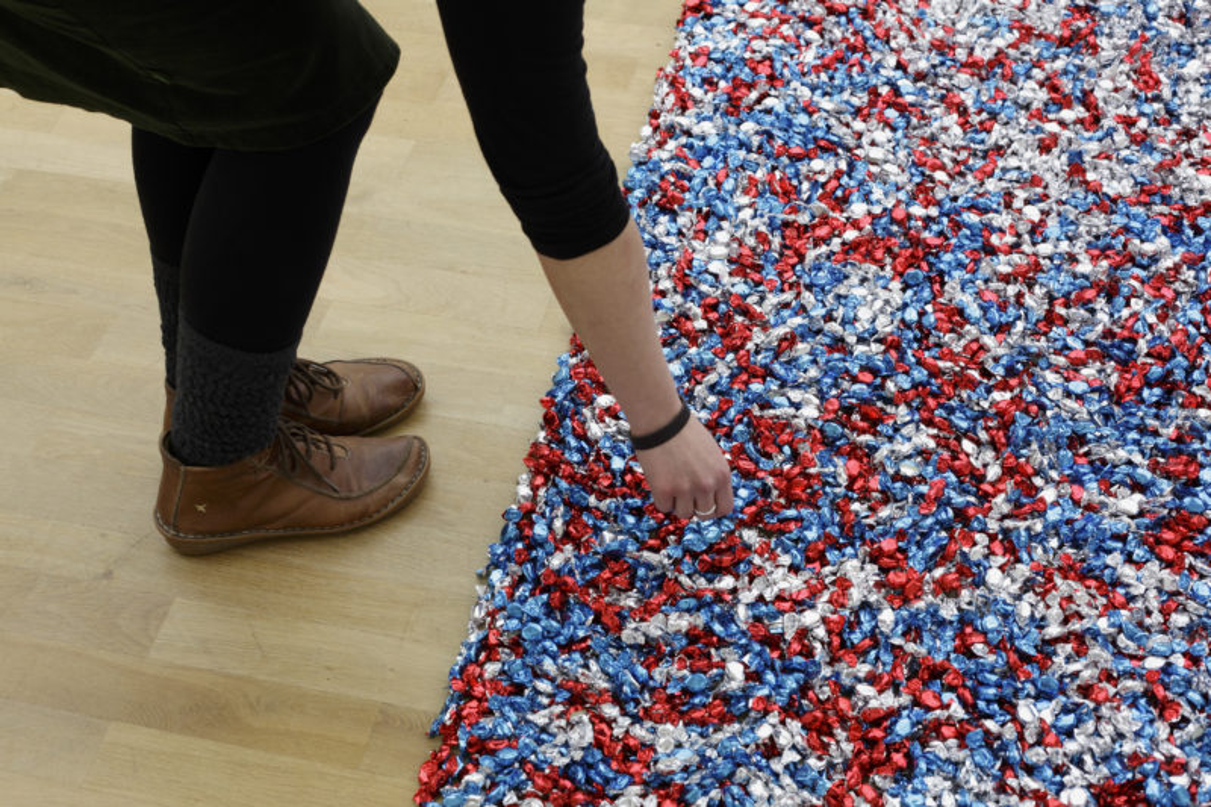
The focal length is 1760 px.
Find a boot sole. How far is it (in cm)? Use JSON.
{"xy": [255, 536], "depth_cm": 174.6}
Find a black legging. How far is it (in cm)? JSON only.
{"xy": [244, 230], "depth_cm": 144.0}
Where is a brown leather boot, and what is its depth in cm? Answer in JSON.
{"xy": [286, 491], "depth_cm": 172.0}
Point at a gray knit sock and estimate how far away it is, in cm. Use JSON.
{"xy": [224, 398], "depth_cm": 156.4}
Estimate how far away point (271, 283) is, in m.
1.477
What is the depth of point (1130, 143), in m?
2.064
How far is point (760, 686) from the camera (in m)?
1.623
